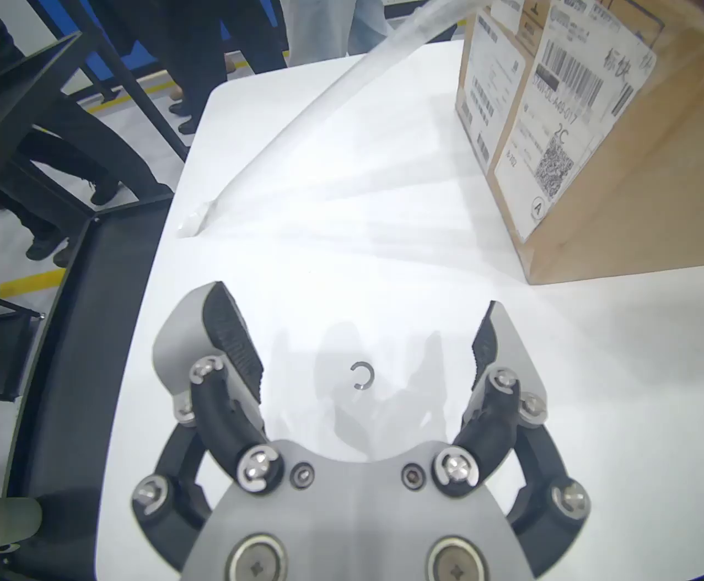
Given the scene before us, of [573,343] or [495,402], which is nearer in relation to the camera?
[495,402]

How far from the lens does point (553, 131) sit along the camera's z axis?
142 millimetres

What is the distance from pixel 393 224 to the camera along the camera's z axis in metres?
0.24

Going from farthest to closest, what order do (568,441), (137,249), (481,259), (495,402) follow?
(137,249) > (481,259) > (568,441) > (495,402)

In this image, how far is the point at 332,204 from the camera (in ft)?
0.84

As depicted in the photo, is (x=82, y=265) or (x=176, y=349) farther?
(x=82, y=265)

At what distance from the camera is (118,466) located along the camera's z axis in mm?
179

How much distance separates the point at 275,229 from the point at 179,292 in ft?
0.34

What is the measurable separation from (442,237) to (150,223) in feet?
2.31

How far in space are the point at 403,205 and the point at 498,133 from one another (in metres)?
0.09

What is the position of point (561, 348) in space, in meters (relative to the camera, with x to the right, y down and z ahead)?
(0.143, 0.040, 0.172)

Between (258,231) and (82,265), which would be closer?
(258,231)

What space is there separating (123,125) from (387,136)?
209.8 centimetres

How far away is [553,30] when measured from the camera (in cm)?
12.1

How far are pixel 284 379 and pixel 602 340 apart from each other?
225 millimetres

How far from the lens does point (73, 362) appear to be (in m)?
0.48

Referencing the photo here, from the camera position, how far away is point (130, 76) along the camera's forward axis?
1.328ft

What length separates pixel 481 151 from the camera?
0.789ft

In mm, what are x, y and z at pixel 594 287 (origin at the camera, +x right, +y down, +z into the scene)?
(180, -2, 184)

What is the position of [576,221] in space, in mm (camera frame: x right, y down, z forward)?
(126, -39, 139)

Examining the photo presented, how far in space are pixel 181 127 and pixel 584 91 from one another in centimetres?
182.6

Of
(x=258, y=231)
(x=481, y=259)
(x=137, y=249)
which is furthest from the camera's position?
(x=137, y=249)

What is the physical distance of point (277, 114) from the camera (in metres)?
0.33
